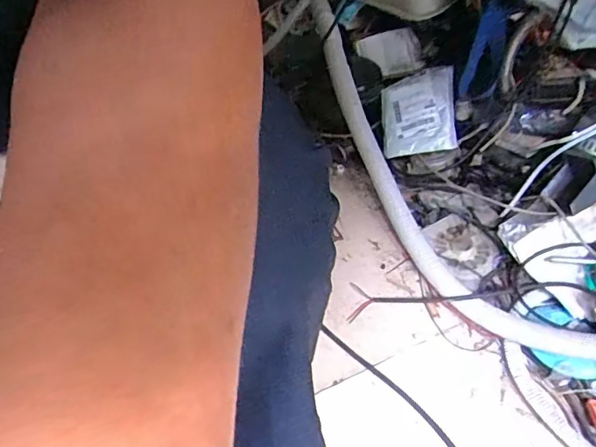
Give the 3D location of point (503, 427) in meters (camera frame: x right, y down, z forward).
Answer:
(0.262, 0.260, 0.661)

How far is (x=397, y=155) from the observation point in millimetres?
886

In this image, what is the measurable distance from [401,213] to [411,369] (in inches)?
9.72

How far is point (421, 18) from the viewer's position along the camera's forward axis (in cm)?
85.0

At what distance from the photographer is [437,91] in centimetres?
87.2

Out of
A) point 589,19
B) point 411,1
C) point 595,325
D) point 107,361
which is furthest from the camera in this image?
point 411,1

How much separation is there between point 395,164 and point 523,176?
0.212m

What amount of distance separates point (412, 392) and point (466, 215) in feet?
0.994

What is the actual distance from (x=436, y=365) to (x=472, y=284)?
0.149 meters

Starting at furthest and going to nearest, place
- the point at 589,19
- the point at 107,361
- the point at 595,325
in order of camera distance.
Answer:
the point at 589,19 → the point at 595,325 → the point at 107,361

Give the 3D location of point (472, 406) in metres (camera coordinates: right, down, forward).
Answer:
(0.231, 0.242, 0.683)

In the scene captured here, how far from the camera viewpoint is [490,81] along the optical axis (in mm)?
804

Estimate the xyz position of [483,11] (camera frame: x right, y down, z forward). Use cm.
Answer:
(27.8, -31.8, 77.3)

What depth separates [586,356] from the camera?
0.669 meters

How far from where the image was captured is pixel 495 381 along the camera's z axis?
70.0cm

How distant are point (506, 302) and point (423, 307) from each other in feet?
0.389

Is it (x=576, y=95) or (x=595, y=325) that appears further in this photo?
(x=576, y=95)

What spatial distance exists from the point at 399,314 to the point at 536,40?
1.479ft

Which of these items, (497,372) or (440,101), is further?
(440,101)

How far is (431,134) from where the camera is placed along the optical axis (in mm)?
857

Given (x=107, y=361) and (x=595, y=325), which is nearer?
(x=107, y=361)

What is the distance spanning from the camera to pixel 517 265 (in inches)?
30.20

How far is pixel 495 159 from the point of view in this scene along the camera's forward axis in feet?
3.062
